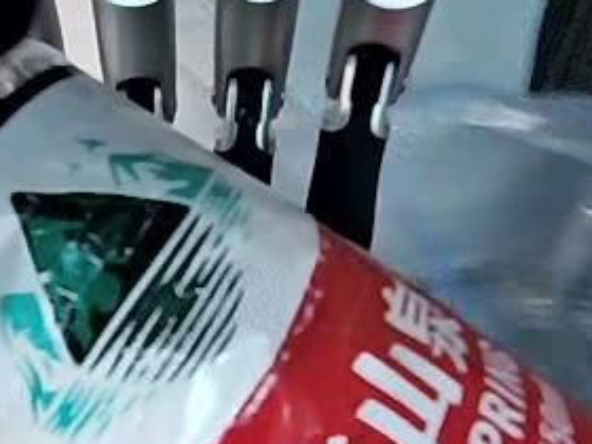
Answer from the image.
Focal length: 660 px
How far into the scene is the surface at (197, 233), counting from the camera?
In camera coordinates, the surface at (197, 233) has a depth of 3.0 inches.

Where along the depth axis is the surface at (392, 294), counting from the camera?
Along the camera's viewing axis, the surface at (392, 294) is 3.3 inches out.

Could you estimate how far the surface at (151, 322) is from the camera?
From the viewpoint of this photo, the surface at (151, 322) is 2.8 inches away.

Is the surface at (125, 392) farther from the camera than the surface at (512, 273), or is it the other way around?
Comparing the surface at (512, 273) and the surface at (125, 392), the more distant object is the surface at (512, 273).

